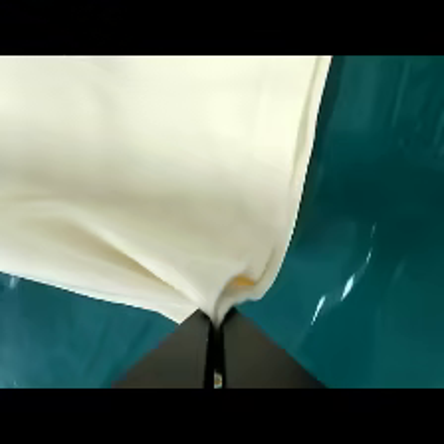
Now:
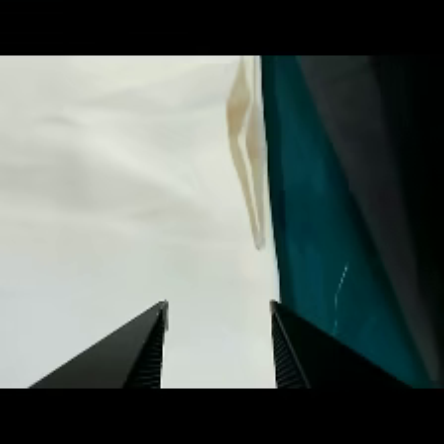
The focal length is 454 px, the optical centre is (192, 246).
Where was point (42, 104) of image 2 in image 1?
out of view
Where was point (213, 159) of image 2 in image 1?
out of view
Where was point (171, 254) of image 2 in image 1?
out of view
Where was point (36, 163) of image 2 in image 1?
out of view
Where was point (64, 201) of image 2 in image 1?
out of view
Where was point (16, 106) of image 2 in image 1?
out of view
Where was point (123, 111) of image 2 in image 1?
out of view
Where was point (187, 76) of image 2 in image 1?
out of view
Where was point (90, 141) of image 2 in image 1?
out of view
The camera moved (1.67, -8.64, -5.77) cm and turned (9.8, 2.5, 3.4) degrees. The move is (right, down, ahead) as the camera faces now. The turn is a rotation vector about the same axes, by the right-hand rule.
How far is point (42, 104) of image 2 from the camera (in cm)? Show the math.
Match in image 1: out of view, so can't triangulate
Depth by eye: about 27.3 cm
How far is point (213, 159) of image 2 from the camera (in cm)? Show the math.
Match in image 1: out of view, so can't triangulate
Depth by eye: about 25.5 cm
